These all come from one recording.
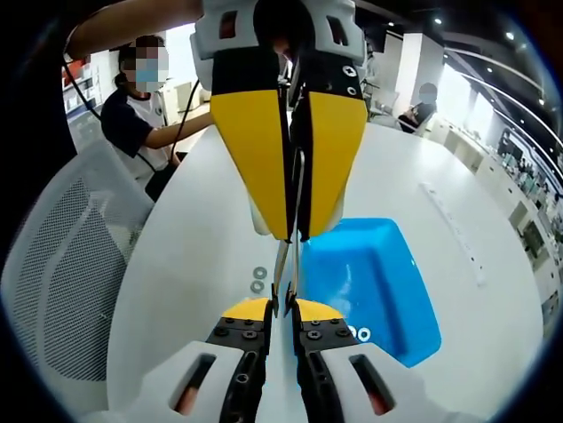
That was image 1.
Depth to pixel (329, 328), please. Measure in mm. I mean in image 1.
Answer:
Its depth is about 71 millimetres.
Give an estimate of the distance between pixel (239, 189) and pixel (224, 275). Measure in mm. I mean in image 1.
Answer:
Approximately 155 millimetres.
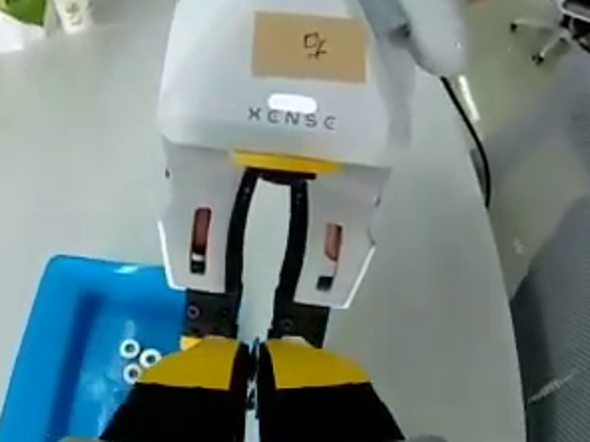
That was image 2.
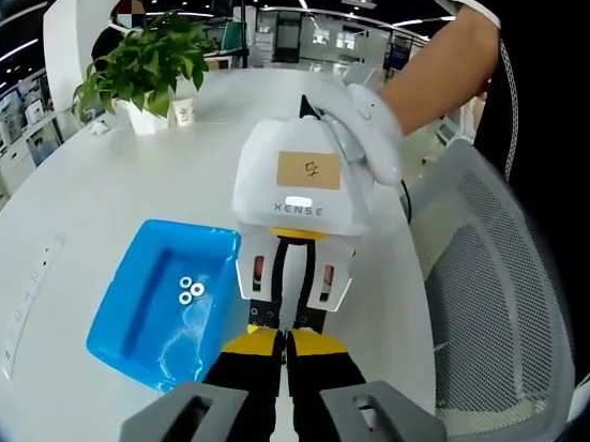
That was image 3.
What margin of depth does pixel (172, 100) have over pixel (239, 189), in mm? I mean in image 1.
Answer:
Close to 2336 millimetres.
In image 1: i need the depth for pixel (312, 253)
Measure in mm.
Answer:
About 221 millimetres from the camera.
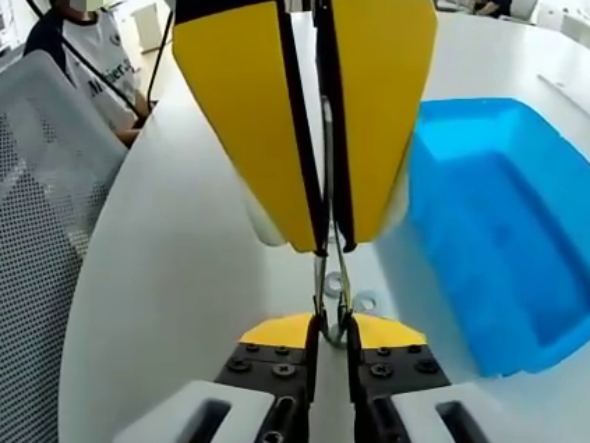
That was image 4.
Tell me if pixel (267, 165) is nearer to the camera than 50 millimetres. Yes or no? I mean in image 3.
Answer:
No.
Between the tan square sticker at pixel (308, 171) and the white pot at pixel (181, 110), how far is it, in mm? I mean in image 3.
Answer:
Roughly 576 millimetres.
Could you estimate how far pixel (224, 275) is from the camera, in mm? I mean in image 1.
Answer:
Somewhere near 198 millimetres.
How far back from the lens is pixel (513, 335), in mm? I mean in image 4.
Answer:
That's 79 millimetres.
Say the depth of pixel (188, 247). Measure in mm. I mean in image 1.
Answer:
About 220 millimetres.
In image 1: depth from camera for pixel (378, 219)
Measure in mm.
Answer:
Close to 201 millimetres.
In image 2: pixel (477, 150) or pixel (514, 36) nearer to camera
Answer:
Pixel (477, 150), I think.
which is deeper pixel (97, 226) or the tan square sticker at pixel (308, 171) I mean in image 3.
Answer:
My answer is pixel (97, 226).
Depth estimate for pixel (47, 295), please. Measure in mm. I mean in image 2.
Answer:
Estimated at 250 millimetres.
